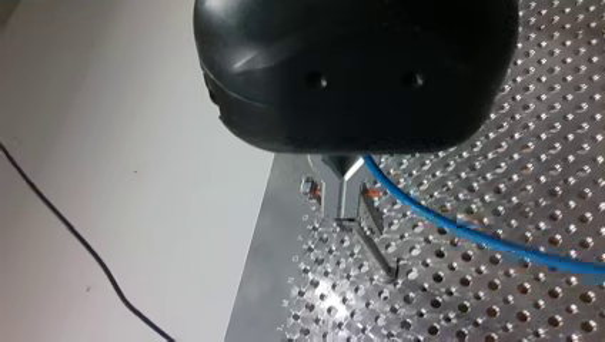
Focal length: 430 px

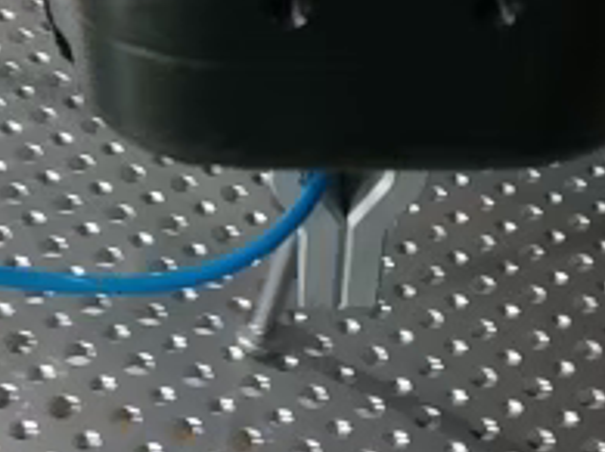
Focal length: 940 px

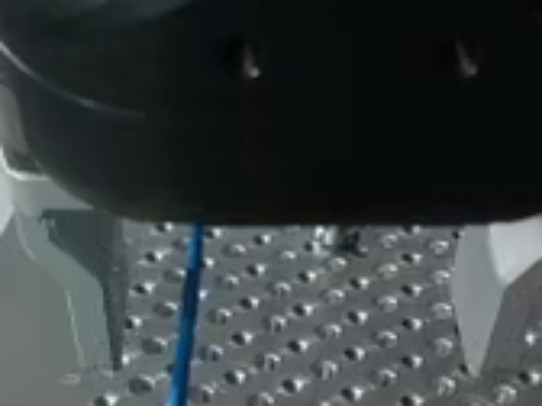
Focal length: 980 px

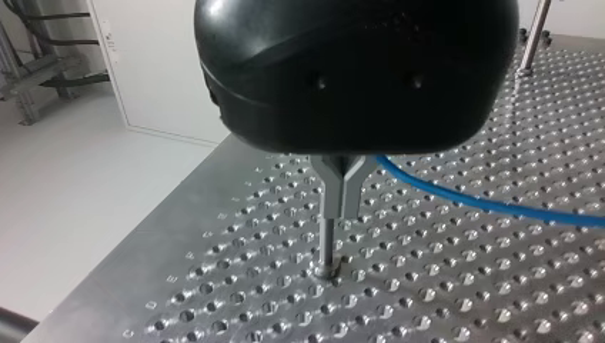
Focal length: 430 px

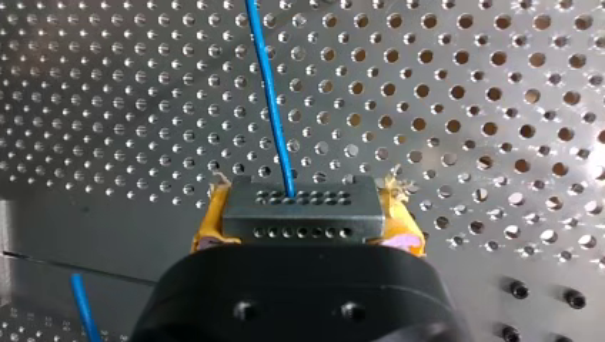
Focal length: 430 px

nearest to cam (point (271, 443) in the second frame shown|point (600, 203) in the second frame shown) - Point (271, 443) in the second frame shown
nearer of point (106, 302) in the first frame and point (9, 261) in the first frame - Point (106, 302) in the first frame
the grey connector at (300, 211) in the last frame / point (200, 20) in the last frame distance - 0.23 m
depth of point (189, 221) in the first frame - 1.33 m
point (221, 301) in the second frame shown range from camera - 0.33 m
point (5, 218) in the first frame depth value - 1.56 m
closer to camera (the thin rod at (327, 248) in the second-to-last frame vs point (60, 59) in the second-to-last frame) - The thin rod at (327, 248) in the second-to-last frame
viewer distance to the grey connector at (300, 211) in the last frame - 0.11 m
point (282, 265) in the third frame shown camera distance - 0.38 m
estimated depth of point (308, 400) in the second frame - 0.32 m
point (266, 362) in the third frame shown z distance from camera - 0.34 m
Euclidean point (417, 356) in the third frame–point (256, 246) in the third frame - 0.08 m
